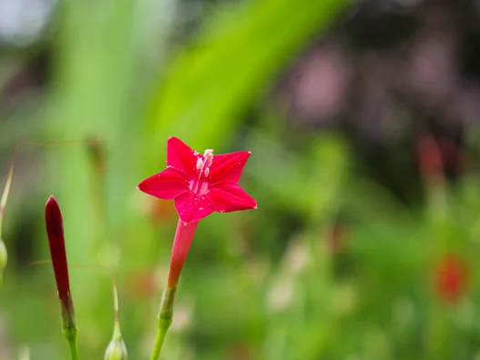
1. Would you say the blurred red flower at (451,278) or the flower center at (202,174) is farther from the camera?
the blurred red flower
2. Looking at this photo, what's the depth of the flower petal at (165,185)?
7.4 inches
